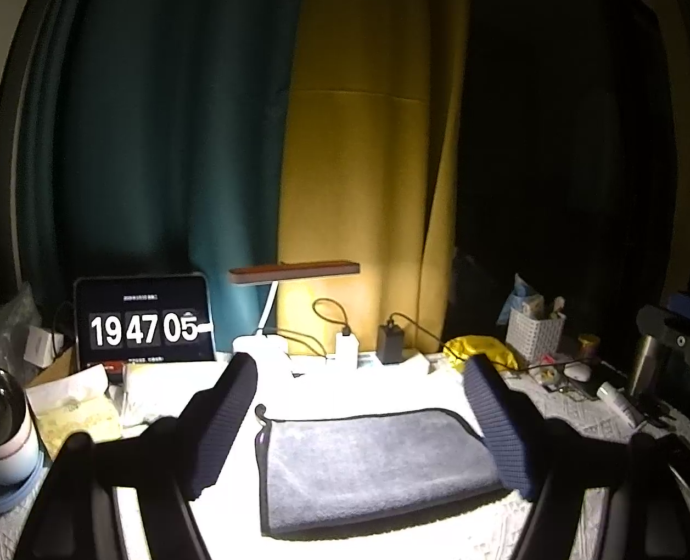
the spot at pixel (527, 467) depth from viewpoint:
2.4 inches
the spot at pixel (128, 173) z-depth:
18.9 inches
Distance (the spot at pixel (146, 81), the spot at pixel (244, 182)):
10.7 inches
